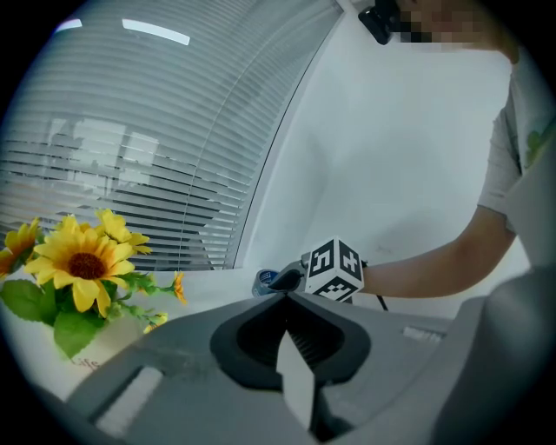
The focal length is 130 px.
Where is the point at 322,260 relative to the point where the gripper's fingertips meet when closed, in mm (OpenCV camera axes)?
(57, 3, 80)

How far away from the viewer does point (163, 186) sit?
0.753 ft

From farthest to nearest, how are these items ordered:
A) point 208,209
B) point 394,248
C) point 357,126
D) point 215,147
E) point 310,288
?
point 357,126 > point 394,248 > point 208,209 > point 215,147 > point 310,288

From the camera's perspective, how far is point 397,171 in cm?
37.4

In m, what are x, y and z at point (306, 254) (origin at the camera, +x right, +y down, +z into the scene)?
(0.050, 0.059, 0.241)

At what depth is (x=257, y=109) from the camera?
11.26 inches

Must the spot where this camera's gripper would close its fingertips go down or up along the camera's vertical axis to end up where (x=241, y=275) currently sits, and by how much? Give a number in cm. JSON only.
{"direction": "down", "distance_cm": 9.7}

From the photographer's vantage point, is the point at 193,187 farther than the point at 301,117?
No

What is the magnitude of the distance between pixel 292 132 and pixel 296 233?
1.174 ft

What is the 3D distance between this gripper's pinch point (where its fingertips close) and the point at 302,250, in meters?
0.485

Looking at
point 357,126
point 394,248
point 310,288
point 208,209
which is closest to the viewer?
point 310,288

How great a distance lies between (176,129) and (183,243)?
27.7cm

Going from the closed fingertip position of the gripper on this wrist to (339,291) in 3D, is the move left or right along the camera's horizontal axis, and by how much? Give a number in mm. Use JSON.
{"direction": "right", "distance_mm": 79}

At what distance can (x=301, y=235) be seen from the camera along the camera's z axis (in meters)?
0.545

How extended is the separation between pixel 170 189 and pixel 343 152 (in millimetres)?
616

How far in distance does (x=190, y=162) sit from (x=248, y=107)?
202 millimetres

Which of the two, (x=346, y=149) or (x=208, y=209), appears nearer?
(x=208, y=209)

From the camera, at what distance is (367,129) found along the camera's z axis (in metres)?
0.425

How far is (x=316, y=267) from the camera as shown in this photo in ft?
0.633

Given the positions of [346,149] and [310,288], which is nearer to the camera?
[310,288]

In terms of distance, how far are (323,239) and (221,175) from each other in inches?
17.48

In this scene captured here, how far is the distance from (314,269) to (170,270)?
1.186 ft

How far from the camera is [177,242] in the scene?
0.943ft

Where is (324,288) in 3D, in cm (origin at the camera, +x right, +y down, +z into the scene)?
(6.2, 9.1, 16.7)

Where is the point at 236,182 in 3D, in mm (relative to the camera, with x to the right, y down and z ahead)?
(-117, -109, 338)

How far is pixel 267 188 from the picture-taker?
1.186 feet

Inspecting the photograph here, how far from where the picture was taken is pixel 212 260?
0.357m
